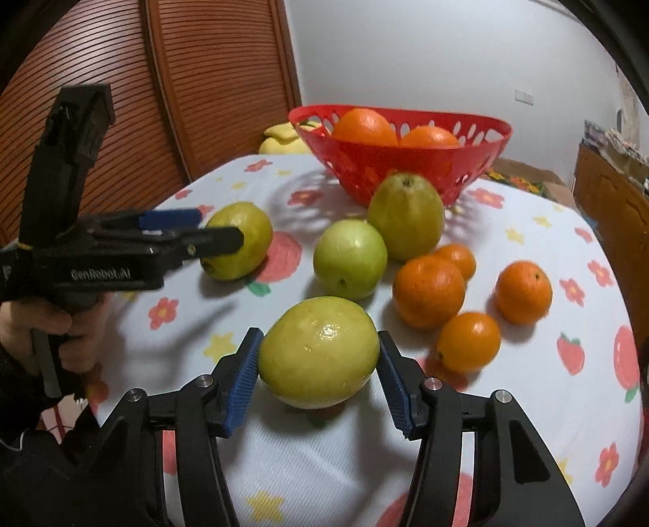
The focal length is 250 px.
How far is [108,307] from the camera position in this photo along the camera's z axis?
0.199 metres

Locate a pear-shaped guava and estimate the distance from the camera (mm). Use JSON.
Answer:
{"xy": [406, 217], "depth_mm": 155}

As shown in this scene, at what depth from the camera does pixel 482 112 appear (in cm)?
134.2

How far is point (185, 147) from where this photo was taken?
70.9 centimetres

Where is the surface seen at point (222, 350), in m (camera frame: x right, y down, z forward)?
(-0.065, 0.056, 0.156)

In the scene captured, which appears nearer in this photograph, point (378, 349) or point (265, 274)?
point (378, 349)

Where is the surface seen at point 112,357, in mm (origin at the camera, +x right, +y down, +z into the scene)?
(-180, 78, 153)

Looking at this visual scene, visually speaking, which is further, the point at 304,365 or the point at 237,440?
the point at 237,440

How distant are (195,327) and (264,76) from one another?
121.1 centimetres

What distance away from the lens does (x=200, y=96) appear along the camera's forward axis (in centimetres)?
67.6

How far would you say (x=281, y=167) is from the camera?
15.67 inches

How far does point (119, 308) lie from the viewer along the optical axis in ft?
0.644

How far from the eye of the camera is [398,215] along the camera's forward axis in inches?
6.17

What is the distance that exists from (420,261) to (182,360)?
0.174 m

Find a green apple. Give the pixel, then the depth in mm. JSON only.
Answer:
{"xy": [350, 260], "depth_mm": 145}

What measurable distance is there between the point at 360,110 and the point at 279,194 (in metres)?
0.151

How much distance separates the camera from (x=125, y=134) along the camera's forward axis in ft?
1.710

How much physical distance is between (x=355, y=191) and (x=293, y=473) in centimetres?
24.4

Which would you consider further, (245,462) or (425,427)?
(245,462)

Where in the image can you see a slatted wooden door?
[122,101]
